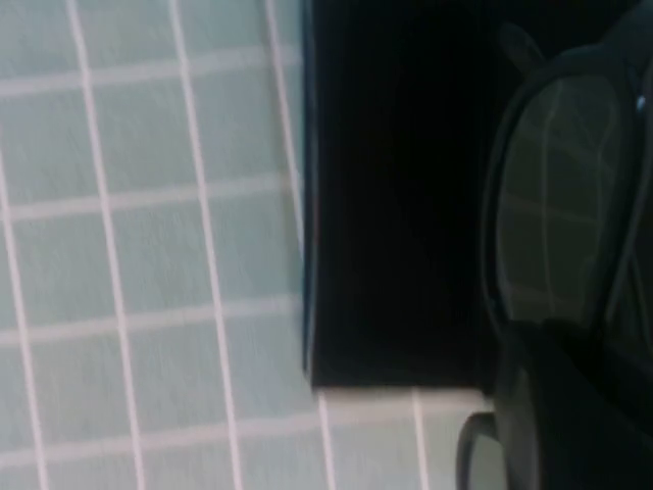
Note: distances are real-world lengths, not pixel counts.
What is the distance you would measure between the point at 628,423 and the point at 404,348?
18.4 cm

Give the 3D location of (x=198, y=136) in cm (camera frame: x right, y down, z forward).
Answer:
(-5.4, -5.2, 26.6)

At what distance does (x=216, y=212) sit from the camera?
0.27 metres

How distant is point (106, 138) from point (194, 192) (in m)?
0.04

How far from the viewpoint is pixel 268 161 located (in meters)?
0.27

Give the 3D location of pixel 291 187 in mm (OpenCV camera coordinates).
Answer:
(-15, -31, 270)

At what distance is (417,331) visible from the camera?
0.26 m

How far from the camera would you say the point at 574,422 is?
81 mm

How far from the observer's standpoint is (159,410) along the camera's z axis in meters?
0.27

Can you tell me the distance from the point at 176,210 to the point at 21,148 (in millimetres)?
68

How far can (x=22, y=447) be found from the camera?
264 mm

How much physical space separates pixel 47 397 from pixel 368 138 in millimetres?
174

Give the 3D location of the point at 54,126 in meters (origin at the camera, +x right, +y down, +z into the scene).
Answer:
(-0.113, -0.055, 0.262)

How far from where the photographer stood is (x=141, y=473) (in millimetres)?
268

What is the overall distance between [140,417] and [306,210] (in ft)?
0.37

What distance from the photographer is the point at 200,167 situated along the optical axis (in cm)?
26.7

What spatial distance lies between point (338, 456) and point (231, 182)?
13.0 centimetres

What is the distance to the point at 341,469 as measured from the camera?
0.28 metres
